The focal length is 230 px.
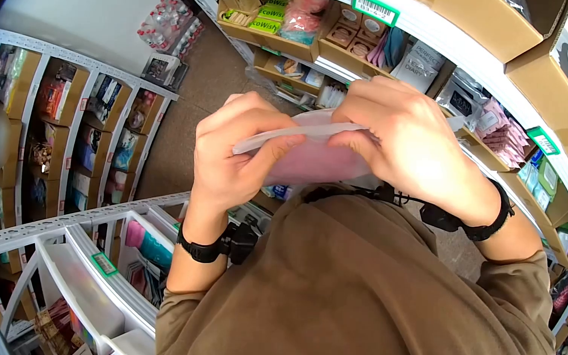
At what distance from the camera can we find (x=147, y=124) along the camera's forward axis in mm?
1472

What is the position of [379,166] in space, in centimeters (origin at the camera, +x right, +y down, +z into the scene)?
(8.1, -1.0, 18.6)

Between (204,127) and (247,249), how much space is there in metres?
0.16

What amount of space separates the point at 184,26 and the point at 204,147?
184.7 centimetres

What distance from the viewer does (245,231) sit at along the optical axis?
0.29 m

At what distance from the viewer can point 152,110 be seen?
1.47 metres

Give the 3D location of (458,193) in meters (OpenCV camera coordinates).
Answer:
(0.146, 0.012, 0.155)

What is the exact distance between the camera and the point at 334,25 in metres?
0.51

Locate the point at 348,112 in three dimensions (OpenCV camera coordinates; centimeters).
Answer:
(5.0, -5.3, 17.7)

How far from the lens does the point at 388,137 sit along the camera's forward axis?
15.2 cm

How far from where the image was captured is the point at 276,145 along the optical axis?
0.20m

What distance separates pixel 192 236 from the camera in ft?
0.85

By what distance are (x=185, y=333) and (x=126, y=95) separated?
56.84 inches

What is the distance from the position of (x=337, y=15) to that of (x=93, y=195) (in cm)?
170.8

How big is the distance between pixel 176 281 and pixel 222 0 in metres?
0.68

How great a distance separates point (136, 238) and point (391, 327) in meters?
0.74

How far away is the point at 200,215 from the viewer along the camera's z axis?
0.23 meters

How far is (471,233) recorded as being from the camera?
185 mm
